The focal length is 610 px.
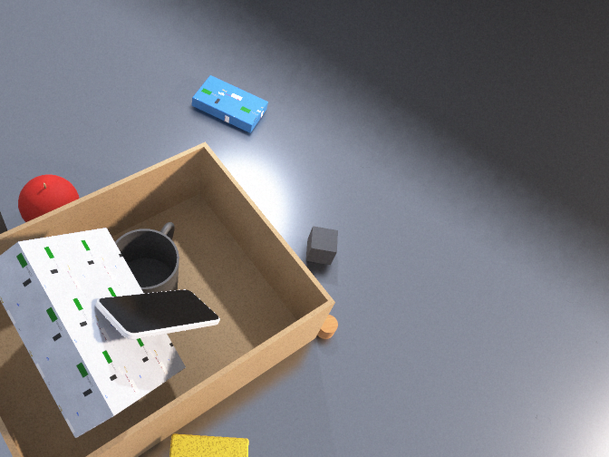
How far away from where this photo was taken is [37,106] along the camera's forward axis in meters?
1.00

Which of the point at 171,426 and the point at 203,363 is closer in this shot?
the point at 171,426

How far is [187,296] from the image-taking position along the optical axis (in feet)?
2.52

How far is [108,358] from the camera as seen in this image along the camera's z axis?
647 mm

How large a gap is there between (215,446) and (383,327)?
1.008 feet

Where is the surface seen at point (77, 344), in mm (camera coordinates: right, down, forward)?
(-233, 119, 618)

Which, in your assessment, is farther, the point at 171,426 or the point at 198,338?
the point at 198,338

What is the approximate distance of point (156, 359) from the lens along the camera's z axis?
71.8cm

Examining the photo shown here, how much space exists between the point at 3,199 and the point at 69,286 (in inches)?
13.01

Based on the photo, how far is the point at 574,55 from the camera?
53.33 inches

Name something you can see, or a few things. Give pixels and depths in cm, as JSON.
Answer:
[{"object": "block", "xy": [322, 245], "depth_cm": 92.1}, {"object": "cylinder", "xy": [328, 327], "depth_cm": 86.9}]

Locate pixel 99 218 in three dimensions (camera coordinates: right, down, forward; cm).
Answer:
(-28.6, -1.3, 84.1)

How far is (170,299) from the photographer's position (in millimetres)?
745

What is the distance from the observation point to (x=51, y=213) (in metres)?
0.77

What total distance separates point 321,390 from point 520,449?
283 mm

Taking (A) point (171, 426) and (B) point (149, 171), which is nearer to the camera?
(A) point (171, 426)

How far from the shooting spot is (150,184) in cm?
85.9

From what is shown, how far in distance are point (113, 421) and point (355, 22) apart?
2.992 ft
